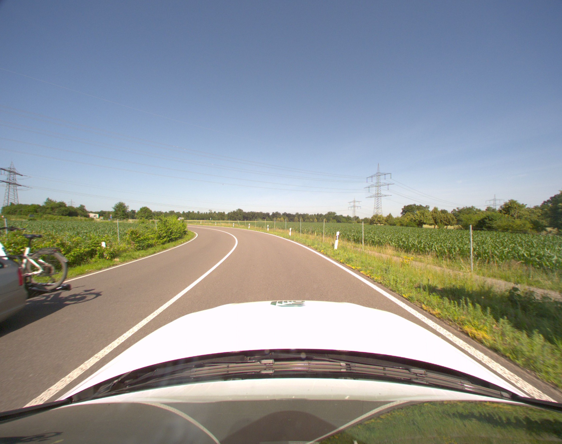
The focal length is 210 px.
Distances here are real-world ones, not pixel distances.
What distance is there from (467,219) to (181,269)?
174 feet

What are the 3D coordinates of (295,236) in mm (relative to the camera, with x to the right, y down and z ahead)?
(927, 1413, 19010)

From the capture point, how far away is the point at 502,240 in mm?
18977

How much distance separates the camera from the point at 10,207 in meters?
78.1

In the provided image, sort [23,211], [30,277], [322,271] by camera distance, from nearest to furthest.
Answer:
[30,277] → [322,271] → [23,211]

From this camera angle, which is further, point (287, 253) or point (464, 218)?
point (464, 218)

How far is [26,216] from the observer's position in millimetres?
77447

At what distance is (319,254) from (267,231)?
759 inches

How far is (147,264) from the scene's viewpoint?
8824 mm

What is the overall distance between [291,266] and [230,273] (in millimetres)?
2053

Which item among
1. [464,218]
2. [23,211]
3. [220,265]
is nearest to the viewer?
[220,265]

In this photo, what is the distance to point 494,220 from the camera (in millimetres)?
36217

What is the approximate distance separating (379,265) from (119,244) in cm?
1318

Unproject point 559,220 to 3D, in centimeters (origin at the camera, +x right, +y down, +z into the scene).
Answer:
(3663, -4, 2807)

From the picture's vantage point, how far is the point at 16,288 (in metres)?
3.23

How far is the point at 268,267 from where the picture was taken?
7112 millimetres

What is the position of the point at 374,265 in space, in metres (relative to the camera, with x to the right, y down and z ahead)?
(2.88, 1.42, 6.79)

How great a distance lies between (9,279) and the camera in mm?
3121

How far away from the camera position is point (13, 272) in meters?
3.21

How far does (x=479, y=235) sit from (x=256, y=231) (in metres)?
28.1

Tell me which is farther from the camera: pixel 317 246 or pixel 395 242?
pixel 395 242

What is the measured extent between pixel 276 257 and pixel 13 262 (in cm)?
705

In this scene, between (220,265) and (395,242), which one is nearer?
(220,265)
